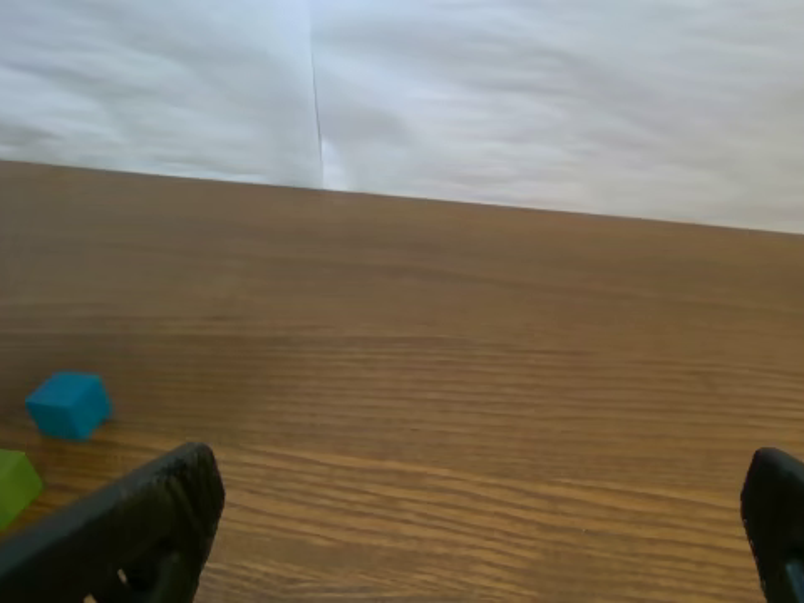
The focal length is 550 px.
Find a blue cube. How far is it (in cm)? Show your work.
Position in the image: (71, 404)
Opposite edges: (67, 372), (67, 439)
Size in the image = 439 - 372 = 67 px
Actual size ≈ 3.8 cm
Depth = focal length · actual size / size in the image = 550 · 3.8 / 67 = 31.2 cm
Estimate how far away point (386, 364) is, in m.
0.385
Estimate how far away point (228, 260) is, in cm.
49.1
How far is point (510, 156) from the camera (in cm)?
60.0
